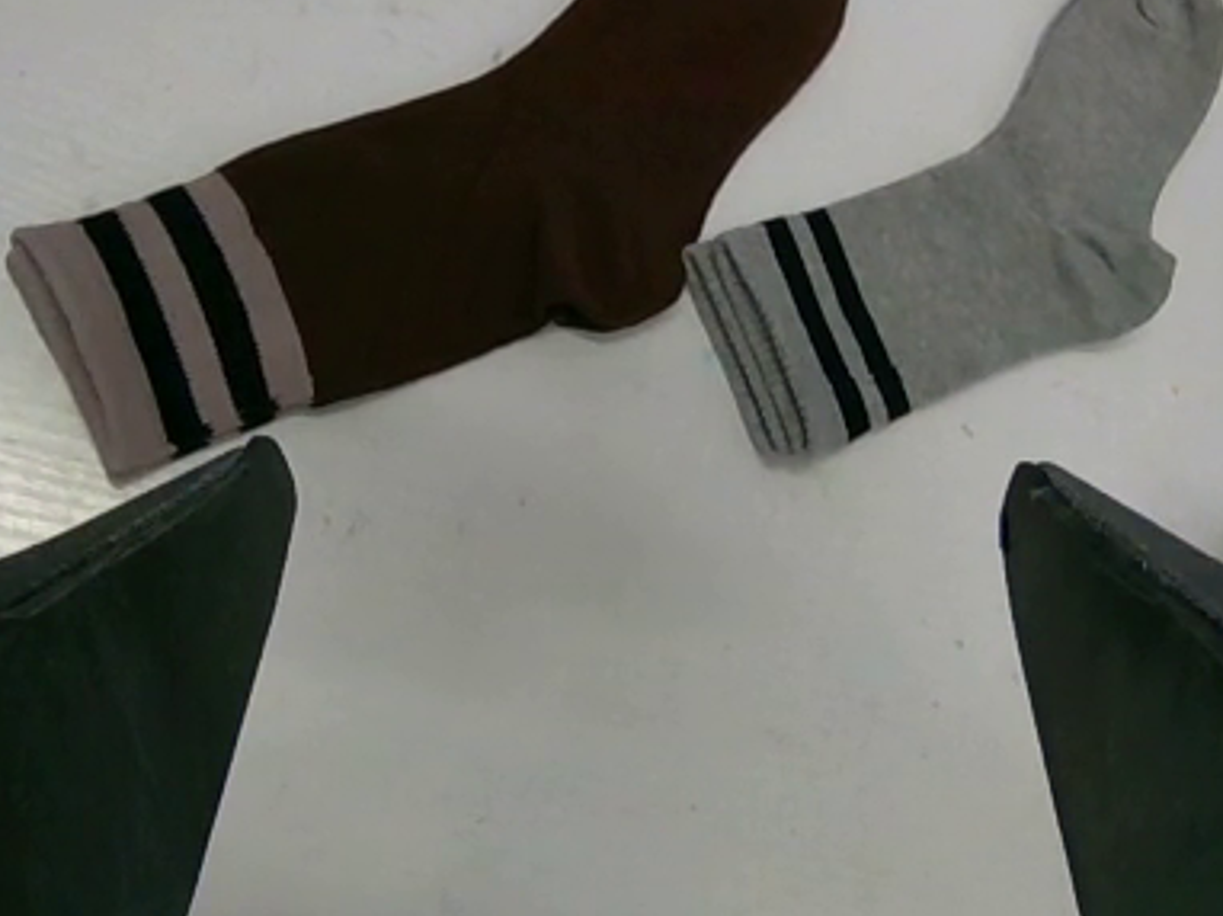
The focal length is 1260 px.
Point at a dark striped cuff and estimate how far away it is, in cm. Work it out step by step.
Position in the image: (155, 296)
Opposite edges: (57, 361), (273, 273)
Span in the image = √((273 − 57)² + (361 − 273)²) = 233 px
Real span ≈ 6.0 cm
Distance from the camera = focal length × real span ÷ span in the image = 1260 × 6.0 ÷ 233 = 32.4 cm
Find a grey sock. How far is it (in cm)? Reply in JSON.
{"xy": [866, 309], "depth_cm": 44.0}
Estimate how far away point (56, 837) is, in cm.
9.7
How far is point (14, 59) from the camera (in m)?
0.35
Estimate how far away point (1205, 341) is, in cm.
51.6
